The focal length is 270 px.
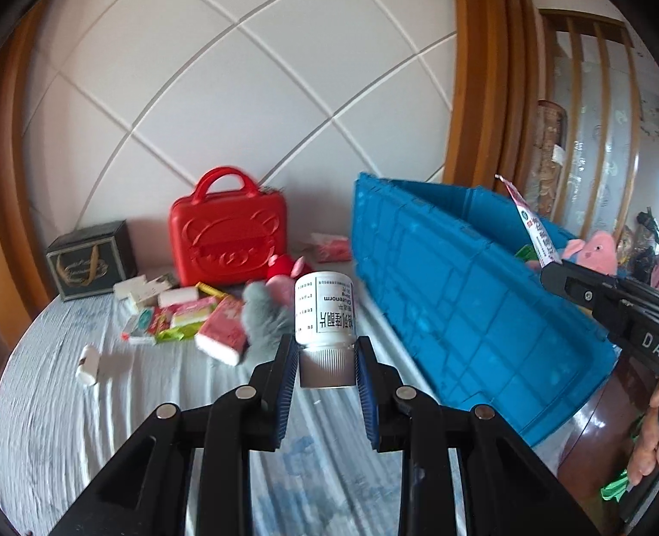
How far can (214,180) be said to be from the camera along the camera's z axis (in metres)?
0.549

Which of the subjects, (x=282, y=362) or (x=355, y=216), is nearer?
(x=282, y=362)

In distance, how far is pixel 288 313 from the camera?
0.477 m

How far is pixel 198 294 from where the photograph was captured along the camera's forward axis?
569 mm

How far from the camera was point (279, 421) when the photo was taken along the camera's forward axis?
71 millimetres

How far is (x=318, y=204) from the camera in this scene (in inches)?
32.75

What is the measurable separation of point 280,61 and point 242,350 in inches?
29.28

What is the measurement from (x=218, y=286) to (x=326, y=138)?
0.527 m

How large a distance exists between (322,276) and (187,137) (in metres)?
0.711

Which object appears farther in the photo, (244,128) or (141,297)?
(244,128)

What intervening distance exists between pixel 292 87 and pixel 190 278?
0.587m

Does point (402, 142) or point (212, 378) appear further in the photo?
point (402, 142)

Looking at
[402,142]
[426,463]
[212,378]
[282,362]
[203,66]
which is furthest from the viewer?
[402,142]

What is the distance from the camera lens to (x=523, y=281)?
0.695 ft

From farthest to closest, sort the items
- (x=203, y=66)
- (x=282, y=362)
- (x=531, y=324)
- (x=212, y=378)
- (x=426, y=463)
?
1. (x=203, y=66)
2. (x=212, y=378)
3. (x=531, y=324)
4. (x=282, y=362)
5. (x=426, y=463)

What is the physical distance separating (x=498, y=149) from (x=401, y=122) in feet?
1.293

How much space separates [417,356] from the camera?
1.310 ft

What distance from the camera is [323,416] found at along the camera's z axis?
0.379 metres

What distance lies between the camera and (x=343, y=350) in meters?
0.105

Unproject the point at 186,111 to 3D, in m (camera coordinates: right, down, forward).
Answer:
(-0.386, -0.431, 0.548)

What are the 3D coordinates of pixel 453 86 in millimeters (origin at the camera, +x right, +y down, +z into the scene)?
(475, -696, 748)

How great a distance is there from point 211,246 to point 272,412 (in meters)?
0.570

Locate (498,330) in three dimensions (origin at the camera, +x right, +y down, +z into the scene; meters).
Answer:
(0.181, 0.065, 0.235)
